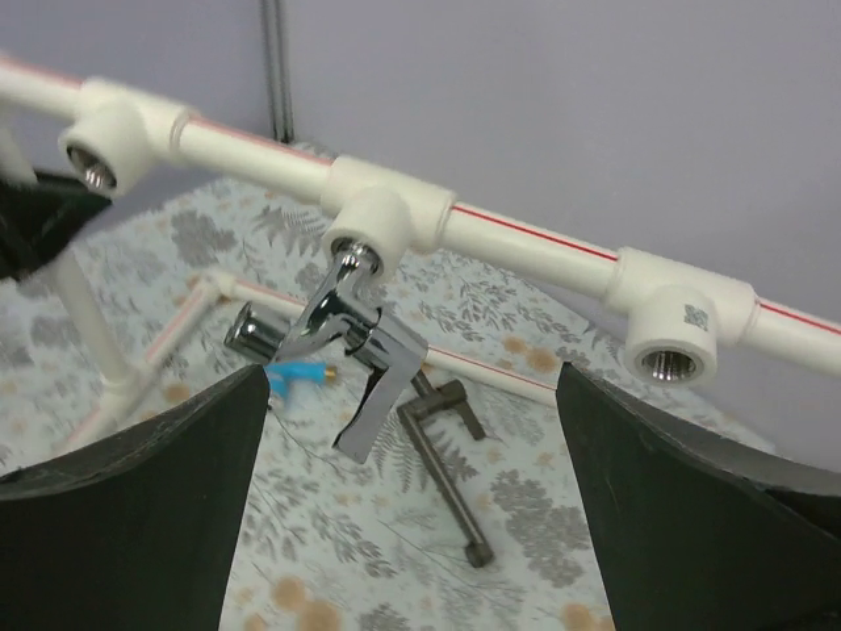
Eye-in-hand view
Reading the scene right to left like a line of text, which comes first, the white tee fitting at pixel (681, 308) or the shiny silver faucet?
A) the white tee fitting
B) the shiny silver faucet
A
To approach the shiny silver faucet from the side away from the white tee fitting, do I come in from the left or right, in the camera view?
A) left
B) right
A
